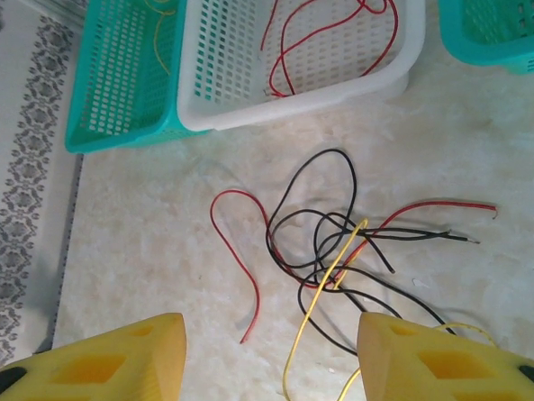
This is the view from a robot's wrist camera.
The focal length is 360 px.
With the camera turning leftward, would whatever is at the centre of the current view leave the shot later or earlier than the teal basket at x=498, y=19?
later
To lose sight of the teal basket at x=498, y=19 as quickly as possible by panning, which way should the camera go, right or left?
left
